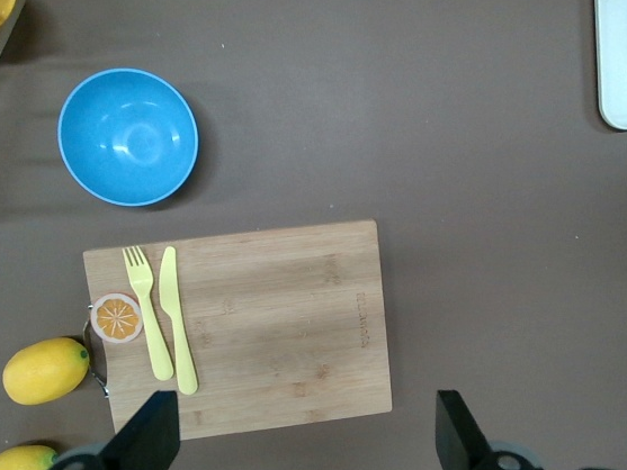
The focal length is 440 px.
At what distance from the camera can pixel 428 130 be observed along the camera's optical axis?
0.501m

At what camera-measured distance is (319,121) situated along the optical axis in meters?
0.495

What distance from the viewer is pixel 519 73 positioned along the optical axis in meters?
0.496

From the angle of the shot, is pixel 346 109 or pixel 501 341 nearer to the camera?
pixel 346 109

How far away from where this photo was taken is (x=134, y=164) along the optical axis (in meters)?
0.482

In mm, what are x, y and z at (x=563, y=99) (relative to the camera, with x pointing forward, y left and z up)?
(501, -298, 161)

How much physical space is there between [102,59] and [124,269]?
229 mm

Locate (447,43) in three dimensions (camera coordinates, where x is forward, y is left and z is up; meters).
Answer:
(0.489, -0.153, 0.219)

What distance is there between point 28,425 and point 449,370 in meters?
0.508

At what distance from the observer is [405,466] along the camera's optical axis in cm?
55.1

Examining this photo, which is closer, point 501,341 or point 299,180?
point 299,180

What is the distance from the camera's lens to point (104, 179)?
1.515 feet

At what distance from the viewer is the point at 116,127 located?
18.57 inches

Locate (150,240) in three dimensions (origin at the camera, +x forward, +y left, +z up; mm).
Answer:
(504, 185, -6)

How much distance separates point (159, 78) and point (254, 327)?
0.977 ft

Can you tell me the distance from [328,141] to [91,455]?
0.424m

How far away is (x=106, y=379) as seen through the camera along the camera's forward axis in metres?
0.517

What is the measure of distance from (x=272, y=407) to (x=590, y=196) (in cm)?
46.4

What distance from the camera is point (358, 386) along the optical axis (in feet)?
1.713

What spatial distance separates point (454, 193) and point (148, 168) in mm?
349
